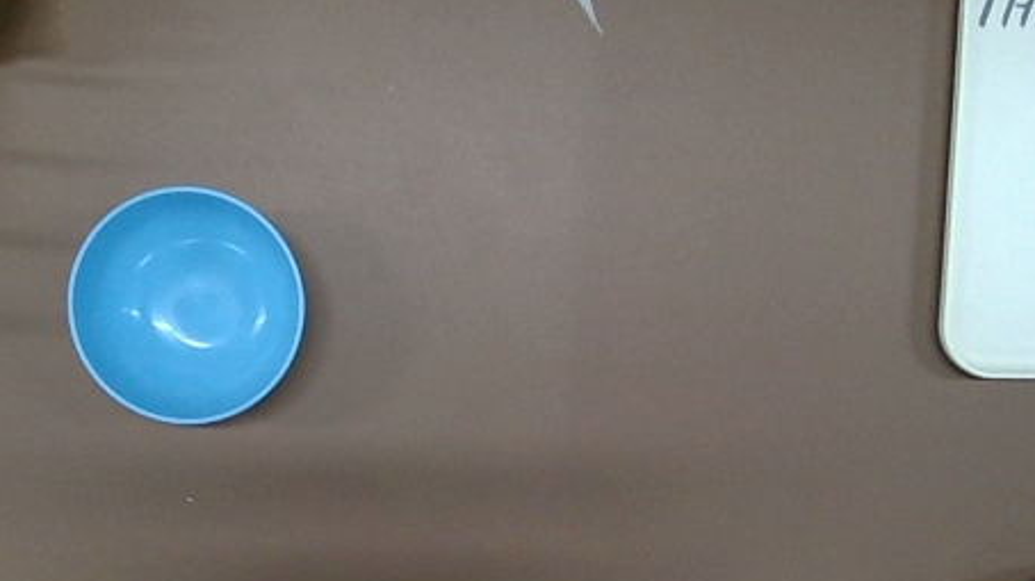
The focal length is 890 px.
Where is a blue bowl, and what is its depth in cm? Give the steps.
Pixel: (188, 304)
Opposite edges: (67, 306), (304, 306)
Span in pixels = 304 − 67 = 237 px
True span ≈ 13.3 cm
Depth = focal length × true span / span in pixels = 890 × 13.3 / 237 = 49.9 cm
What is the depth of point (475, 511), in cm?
56.3
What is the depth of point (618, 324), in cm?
55.4
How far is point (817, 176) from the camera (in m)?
0.547
